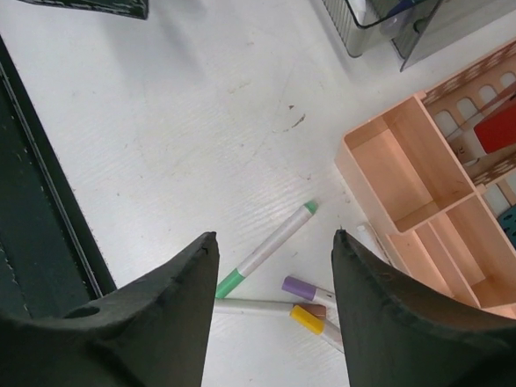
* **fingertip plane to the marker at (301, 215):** 13 centimetres.
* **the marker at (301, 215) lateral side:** Right.
